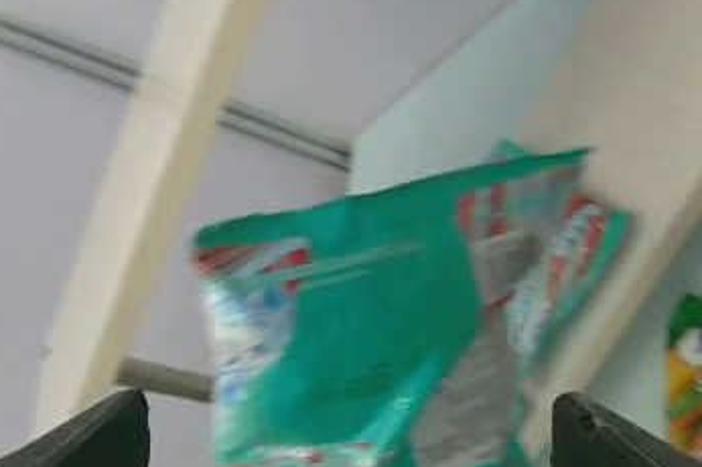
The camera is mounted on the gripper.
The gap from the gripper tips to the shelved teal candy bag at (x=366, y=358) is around 6.7 cm.
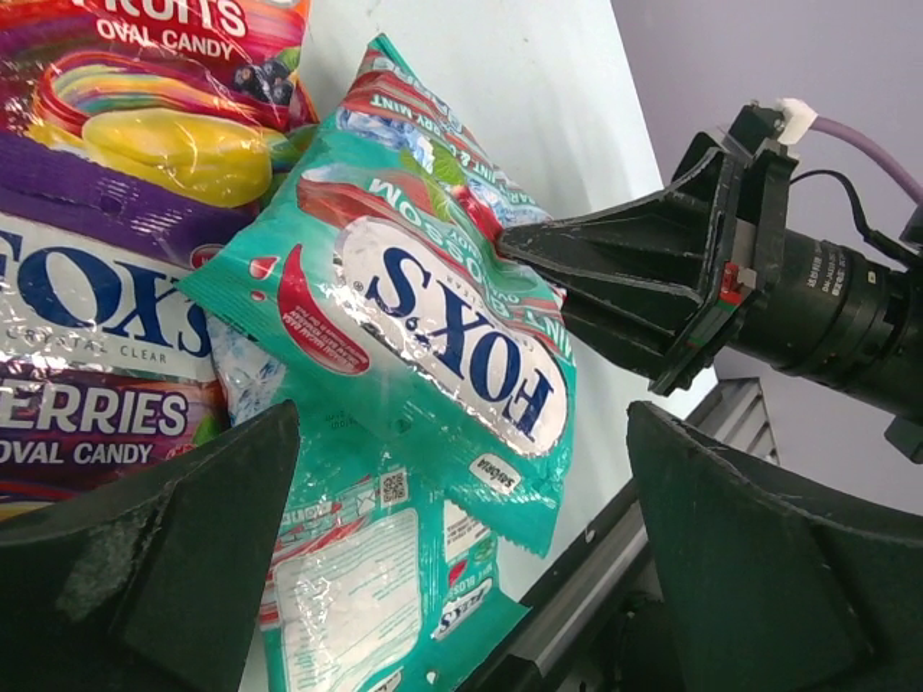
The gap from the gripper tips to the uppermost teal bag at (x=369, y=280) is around 4.5 cm.
